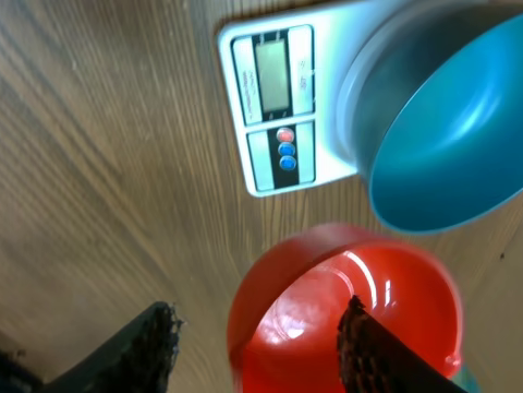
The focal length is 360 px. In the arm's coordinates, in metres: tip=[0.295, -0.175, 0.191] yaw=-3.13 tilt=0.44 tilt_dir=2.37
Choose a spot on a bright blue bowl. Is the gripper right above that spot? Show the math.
Bright blue bowl: pixel (496, 112)
Where the gripper would land: (165, 47)
Error right in the picture ≈ 0.249 m
Error up in the picture ≈ -0.057 m
Picture right, in the arm's axes = (cos(yaw), sin(yaw)) = (cos(-3.13), sin(-3.13)) = (-1.000, -0.012)
Picture up, in the arm's axes = (-sin(yaw), cos(yaw)) = (0.012, -1.000)
Move = error right × picture right + error up × picture up = 0.249 × (-1.000, -0.012) + (-0.057) × (0.012, -1.000) = (-0.250, 0.054) m
Target = tip + move = (0.295, -0.175) + (-0.250, 0.054) = (0.045, -0.121) m
Length of the move = √((-0.250)² + 0.054²) = 0.256 m
Lined up (within 0.02 m)? 0.256 ≥ 0.02, so no
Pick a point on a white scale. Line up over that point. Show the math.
White scale: pixel (300, 55)
Where the gripper would land: (165, 47)
Error right in the picture ≈ 0.086 m
Error up in the picture ≈ -0.007 m
Picture right, in the arm's axes = (cos(yaw), sin(yaw)) = (cos(-3.13), sin(-3.13)) = (-1.000, -0.012)
Picture up, in the arm's axes = (-sin(yaw), cos(yaw)) = (0.012, -1.000)
Move = error right × picture right + error up × picture up = 0.086 × (-1.000, -0.012) + (-0.007) × (0.012, -1.000) = (-0.086, 0.006) m
Target = tip + move = (0.295, -0.175) + (-0.086, 0.006) = (0.209, -0.169) m
Length of the move = √((-0.086)² + 0.006²) = 0.086 m
Lined up to begin with (within 0.02 m)? 0.086 ≥ 0.02, so no
